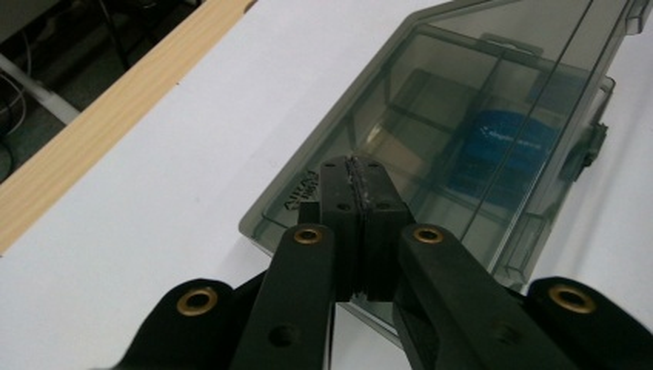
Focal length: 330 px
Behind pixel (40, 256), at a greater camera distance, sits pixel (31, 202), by two inches.
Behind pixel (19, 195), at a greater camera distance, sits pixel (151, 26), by twenty-three inches.
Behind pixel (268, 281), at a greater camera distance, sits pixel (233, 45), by eleven inches.
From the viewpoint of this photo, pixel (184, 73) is fourteen inches away.
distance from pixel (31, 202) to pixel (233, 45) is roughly nine inches
